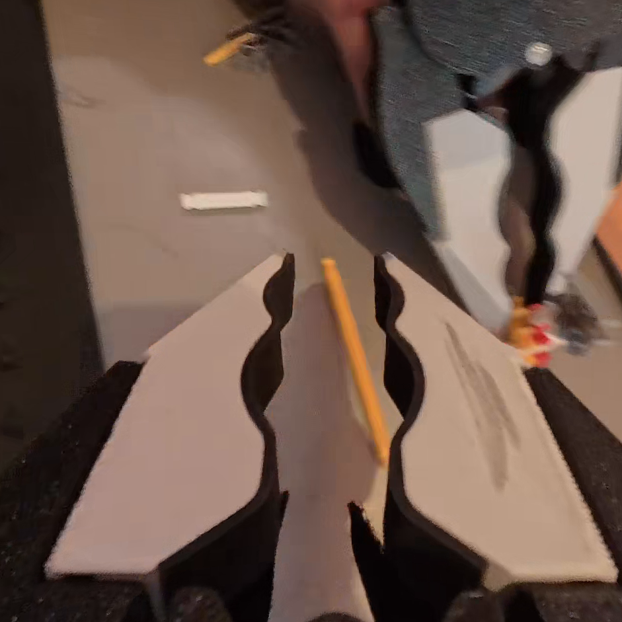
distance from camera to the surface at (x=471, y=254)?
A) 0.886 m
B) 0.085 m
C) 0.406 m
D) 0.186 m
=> D
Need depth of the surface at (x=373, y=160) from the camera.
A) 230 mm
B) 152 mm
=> A
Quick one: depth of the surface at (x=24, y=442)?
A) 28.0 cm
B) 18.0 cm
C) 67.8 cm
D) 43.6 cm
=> B
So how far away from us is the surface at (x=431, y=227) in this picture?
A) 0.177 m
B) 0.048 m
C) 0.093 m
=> A
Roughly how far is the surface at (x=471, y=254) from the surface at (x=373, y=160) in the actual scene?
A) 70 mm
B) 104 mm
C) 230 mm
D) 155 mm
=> A
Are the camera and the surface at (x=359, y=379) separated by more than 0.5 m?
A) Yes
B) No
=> B
